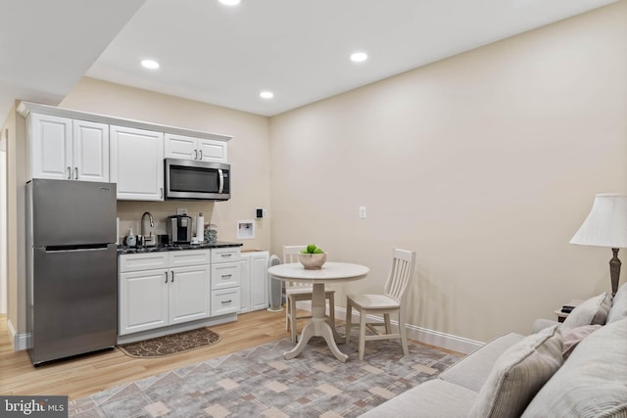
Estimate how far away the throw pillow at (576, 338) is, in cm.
149.8
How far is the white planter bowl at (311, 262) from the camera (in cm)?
334.8
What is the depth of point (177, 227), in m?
4.340
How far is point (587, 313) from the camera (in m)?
1.788
